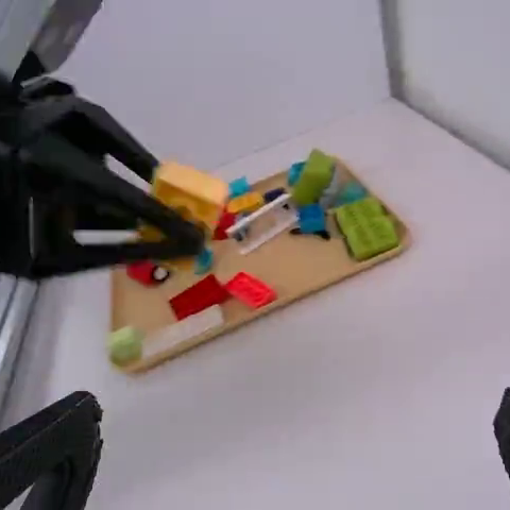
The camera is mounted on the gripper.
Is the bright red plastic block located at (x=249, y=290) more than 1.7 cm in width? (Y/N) Y.
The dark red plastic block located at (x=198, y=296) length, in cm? It measures roughly 6.4 cm.
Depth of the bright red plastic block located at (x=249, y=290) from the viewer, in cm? I'd say 49.1 cm.
